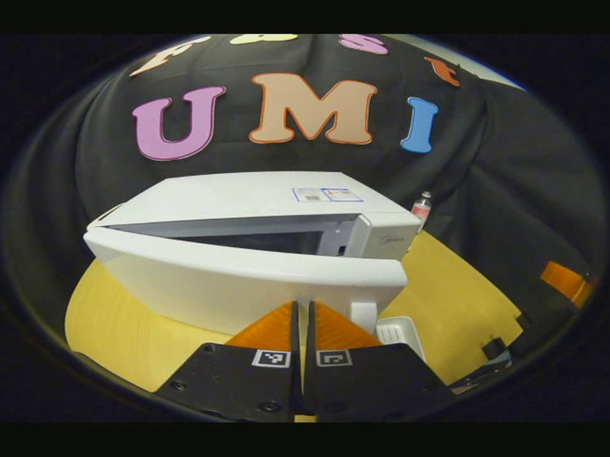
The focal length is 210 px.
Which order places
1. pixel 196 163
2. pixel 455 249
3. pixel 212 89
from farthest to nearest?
1. pixel 455 249
2. pixel 196 163
3. pixel 212 89

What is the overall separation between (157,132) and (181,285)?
0.553 metres

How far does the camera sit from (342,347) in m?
0.081

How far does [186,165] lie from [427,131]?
0.761 metres

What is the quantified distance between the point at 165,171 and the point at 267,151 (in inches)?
12.62

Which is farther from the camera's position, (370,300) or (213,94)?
(213,94)

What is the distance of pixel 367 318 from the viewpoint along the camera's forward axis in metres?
0.142

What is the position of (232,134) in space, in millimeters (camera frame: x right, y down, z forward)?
(-196, -290, 469)

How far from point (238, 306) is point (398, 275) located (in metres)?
0.142

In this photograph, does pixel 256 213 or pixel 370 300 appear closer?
pixel 370 300

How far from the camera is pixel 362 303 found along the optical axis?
0.151 meters

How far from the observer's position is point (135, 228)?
0.165m

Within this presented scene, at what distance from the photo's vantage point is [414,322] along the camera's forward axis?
31.9 cm

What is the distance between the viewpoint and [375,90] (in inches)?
17.44

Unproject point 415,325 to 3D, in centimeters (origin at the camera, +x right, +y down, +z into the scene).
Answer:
(21.8, 21.5, 31.2)

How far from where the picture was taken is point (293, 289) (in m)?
0.139

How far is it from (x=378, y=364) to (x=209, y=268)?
0.413ft

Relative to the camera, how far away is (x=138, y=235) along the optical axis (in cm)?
14.7

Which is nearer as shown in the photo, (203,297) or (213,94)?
(203,297)

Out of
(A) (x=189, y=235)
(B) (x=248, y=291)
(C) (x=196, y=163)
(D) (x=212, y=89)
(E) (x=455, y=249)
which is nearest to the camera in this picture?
(B) (x=248, y=291)

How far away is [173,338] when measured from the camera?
250 millimetres

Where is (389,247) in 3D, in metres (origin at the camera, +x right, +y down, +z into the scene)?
(0.100, 0.026, 0.226)

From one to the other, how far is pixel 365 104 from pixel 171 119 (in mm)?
568
